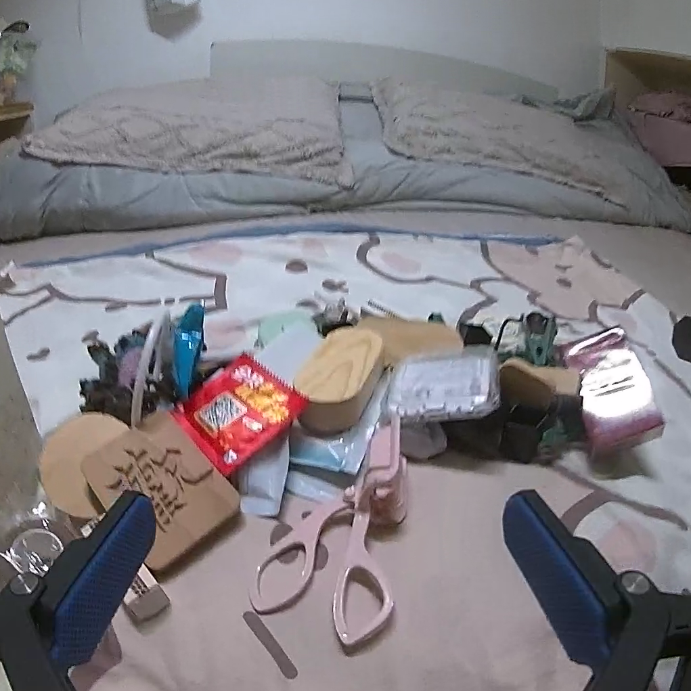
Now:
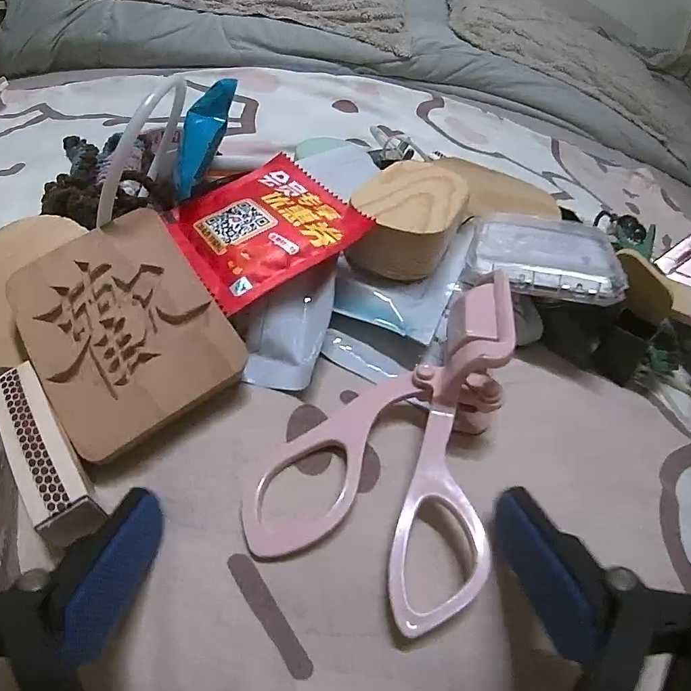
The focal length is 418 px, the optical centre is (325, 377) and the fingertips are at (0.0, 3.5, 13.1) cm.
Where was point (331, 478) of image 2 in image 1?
[298, 564]
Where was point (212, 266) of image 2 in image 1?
[210, 444]
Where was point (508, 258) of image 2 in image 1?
[412, 395]
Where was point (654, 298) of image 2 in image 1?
[539, 391]
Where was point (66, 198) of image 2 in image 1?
[104, 401]
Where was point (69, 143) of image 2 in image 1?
[92, 350]
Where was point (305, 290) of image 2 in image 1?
[271, 451]
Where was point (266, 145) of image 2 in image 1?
[236, 322]
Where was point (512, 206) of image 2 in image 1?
[424, 344]
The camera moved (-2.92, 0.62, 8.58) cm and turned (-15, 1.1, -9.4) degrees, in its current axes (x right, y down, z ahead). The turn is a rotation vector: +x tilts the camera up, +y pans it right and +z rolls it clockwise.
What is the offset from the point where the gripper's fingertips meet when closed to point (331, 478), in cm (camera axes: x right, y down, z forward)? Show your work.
Match in image 1: (298, 564)
Lens distortion: too large to triangulate
Depth by eye ≈ 12.1 cm
Right of the camera = (x − centre x) × depth / focal length = (331 − 325) × 12.1 / 418 = 0.2 cm
Down from the camera = (y − centre y) × depth / focal length = (478 − 377) × 12.1 / 418 = 2.9 cm
From the fingertips = (right, down, depth) − fingertips = (0.2, 2.9, 12.1) − (0.0, 3.5, 13.1) = (0.2, -0.6, -1.0) cm
Between the fingers? yes
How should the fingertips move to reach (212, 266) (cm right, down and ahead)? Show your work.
Match in image 1: (210, 444)
Lens distortion: too large to triangulate
Depth by eye ≈ 13.9 cm
Right of the camera ≈ -4.0 cm
Down from the camera ≈ -3.9 cm
From the fingertips = (right, down, depth) − fingertips = (-4.0, -3.9, 13.9) − (0.0, 3.5, 13.1) = (-4.0, -7.4, 0.8) cm
Between the fingers? no
